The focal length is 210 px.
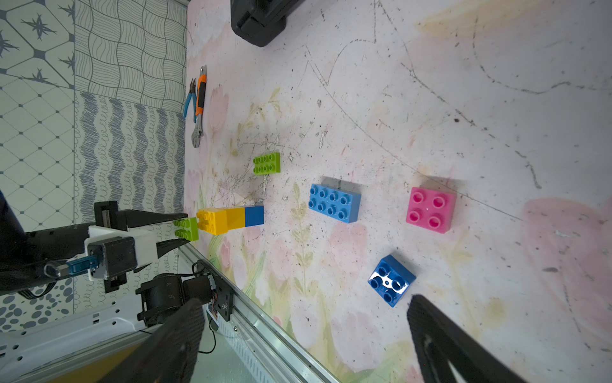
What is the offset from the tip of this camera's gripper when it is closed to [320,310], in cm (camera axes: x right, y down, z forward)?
(2.4, 11.0, 20.4)

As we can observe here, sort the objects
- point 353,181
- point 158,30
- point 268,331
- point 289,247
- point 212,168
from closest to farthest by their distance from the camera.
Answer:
1. point 353,181
2. point 289,247
3. point 268,331
4. point 212,168
5. point 158,30

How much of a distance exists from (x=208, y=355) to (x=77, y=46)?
81.7cm

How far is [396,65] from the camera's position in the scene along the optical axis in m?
0.223

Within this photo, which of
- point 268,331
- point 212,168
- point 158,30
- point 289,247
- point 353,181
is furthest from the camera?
point 158,30

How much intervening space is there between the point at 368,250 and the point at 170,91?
0.775 metres

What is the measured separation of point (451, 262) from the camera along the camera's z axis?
0.628 ft

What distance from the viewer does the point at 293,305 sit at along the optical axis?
1.112 ft

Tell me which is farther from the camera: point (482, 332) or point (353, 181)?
point (353, 181)

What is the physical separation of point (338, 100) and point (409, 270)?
201mm

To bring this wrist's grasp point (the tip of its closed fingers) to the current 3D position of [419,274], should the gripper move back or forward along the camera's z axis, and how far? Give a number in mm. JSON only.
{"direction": "forward", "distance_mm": 115}

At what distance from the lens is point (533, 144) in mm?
155

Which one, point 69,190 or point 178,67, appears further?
point 178,67

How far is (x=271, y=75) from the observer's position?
14.72 inches

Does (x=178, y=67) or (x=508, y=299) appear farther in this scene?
(x=178, y=67)

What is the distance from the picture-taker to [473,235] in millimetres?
180

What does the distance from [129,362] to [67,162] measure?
29.54 inches

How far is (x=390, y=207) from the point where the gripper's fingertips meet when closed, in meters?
0.166

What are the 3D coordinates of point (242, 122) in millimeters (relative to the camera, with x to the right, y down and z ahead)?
(-126, -126, 446)

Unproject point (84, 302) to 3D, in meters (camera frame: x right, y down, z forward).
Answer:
(-0.623, 0.306, 0.608)

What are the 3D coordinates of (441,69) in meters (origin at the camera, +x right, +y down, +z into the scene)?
(0.126, -0.100, 0.195)

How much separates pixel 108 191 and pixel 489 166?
83.9 cm

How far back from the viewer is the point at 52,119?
1.727 feet

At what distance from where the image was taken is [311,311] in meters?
0.311

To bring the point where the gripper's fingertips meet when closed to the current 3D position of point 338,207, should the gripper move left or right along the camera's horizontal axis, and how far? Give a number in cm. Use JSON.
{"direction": "right", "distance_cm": 4.1}

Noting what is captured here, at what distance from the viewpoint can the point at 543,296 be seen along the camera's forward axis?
152 mm

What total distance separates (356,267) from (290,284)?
0.131 meters
